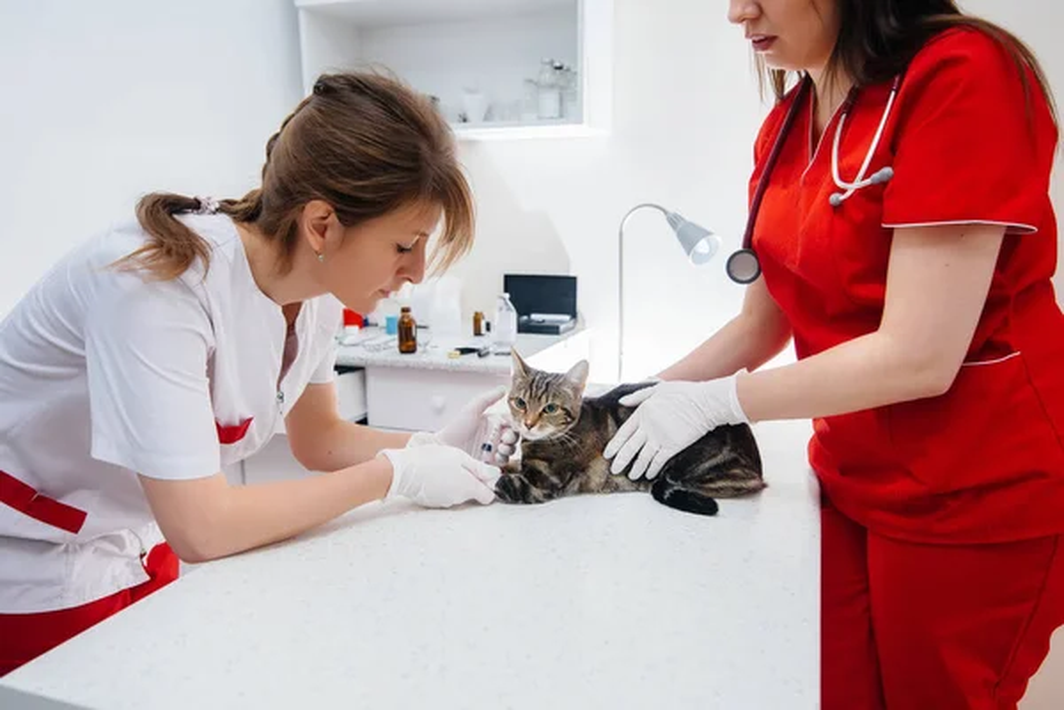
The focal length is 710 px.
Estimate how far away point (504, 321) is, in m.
2.36
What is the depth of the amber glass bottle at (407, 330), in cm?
228.7
